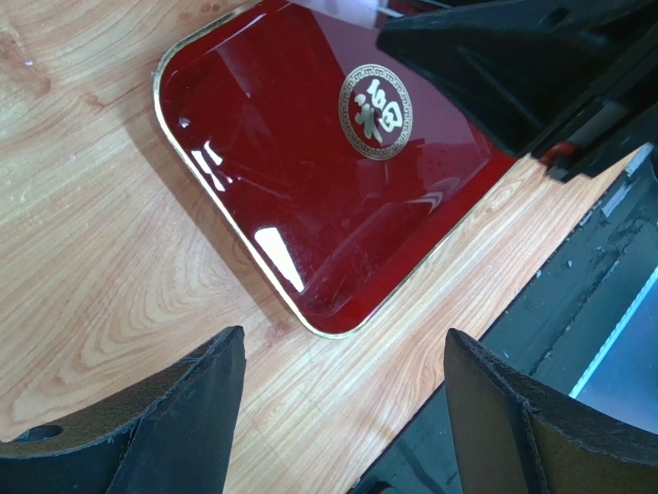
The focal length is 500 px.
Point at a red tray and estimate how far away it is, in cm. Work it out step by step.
Position in the image: (341, 198)
Opposite edges: (190, 36), (424, 256)
Span in pixels = sqrt((424 - 190)^2 + (256 - 36)^2) = 321 px
Actual span: about 17.9 cm
Distance from the camera = focal length * actual span / span in pixels = 500 * 17.9 / 321 = 27.9 cm
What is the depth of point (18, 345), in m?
0.207
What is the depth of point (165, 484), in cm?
8.3
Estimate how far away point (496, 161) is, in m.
0.354
